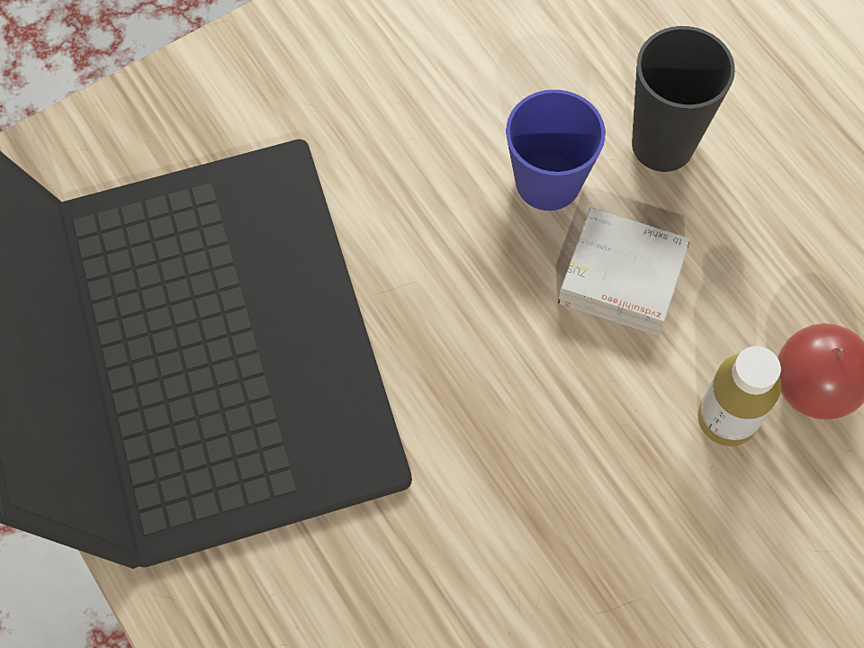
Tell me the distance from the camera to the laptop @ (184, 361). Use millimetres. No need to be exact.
999
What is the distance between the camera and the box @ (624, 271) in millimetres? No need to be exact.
1008
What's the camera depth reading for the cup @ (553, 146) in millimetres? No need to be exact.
1067
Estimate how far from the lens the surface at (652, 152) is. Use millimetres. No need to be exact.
1047
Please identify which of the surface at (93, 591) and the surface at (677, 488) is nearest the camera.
surface at (677, 488)
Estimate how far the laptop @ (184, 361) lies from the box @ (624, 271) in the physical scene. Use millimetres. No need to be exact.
337
